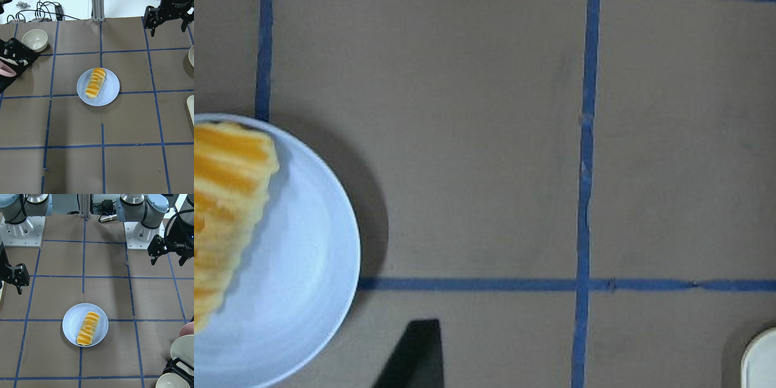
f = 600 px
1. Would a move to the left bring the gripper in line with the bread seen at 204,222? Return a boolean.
true
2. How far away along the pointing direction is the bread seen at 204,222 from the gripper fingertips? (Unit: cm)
24.3cm
